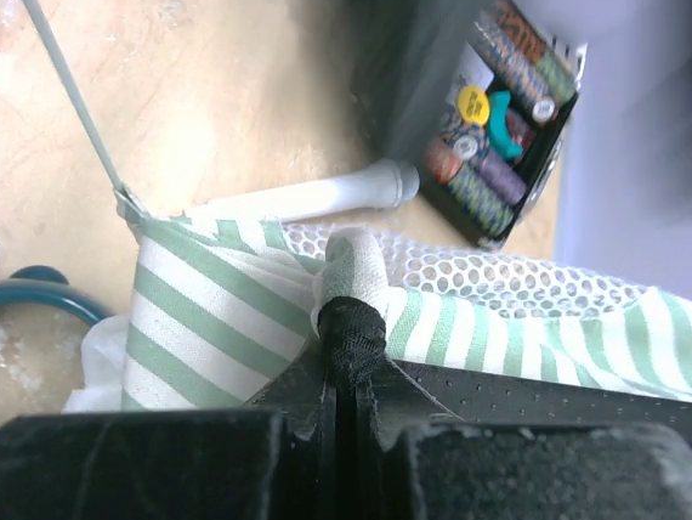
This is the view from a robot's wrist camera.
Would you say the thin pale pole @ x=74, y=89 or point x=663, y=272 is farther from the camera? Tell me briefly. Of the thin pale pole @ x=74, y=89 and point x=663, y=272, the one sitting further away is point x=663, y=272.
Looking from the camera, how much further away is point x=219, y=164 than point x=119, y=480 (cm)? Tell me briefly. The depth of point x=219, y=164 exceeds that of point x=119, y=480 by 40.8 centimeters.
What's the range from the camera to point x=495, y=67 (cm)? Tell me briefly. The camera sees point x=495, y=67 at a depth of 58.6 centimeters.
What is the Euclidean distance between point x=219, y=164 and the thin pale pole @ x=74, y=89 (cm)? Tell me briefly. The distance of point x=219, y=164 from the thin pale pole @ x=74, y=89 is about 12.6 centimeters.
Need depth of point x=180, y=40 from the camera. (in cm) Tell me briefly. Seen from the camera, point x=180, y=40 lies at a depth of 43.8 centimeters.
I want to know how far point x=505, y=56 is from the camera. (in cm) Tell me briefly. Point x=505, y=56 sits 58.5 centimeters from the camera.
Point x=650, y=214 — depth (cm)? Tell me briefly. The camera is separated from point x=650, y=214 by 57.4 centimeters.
